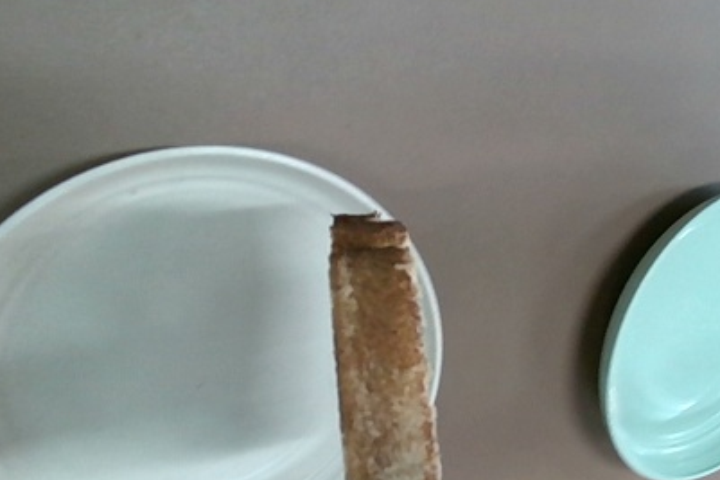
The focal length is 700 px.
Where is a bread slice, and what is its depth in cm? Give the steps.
Location: (383, 369)
Opposite edges: (340, 414), (431, 407)
Apparent size = sqrt((431 - 340)^2 + (414 - 407)^2) = 91 px
Actual size: about 1.6 cm
Depth = focal length * actual size / apparent size = 700 * 1.6 / 91 = 12.3 cm
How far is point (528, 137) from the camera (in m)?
0.341
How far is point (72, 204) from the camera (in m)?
0.238
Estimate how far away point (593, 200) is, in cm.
37.5
